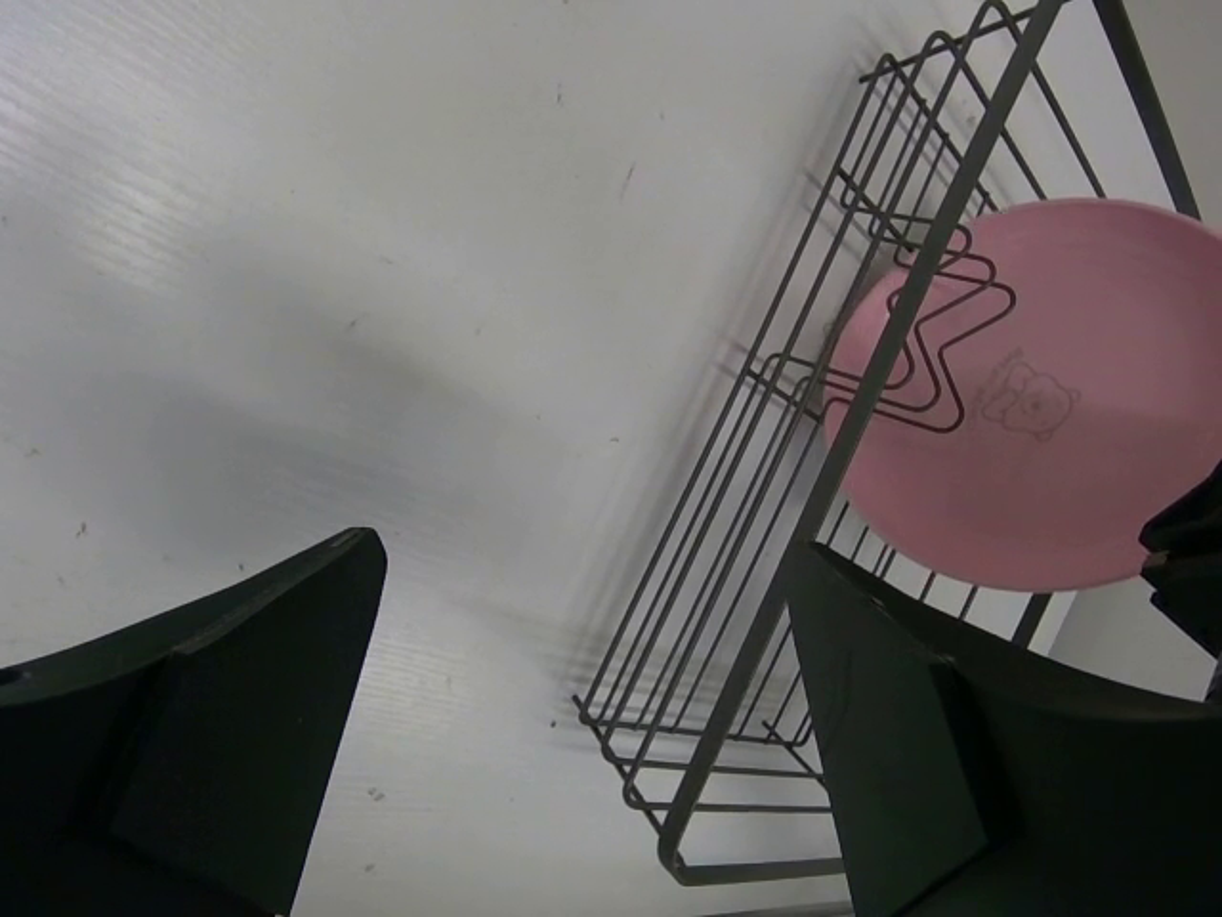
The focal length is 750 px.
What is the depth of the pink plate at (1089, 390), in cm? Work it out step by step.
Physical size ≈ 19.4 cm
Edge pixels: (980, 584), (1150, 206)
Size in pixels = √((1150 - 980)² + (584 - 206)²) = 414 px
Distance = focal length × physical size / size in pixels = 750 × 19.4 / 414 = 35.1 cm
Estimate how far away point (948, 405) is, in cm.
39.8
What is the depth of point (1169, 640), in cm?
78.4
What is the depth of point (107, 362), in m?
0.230
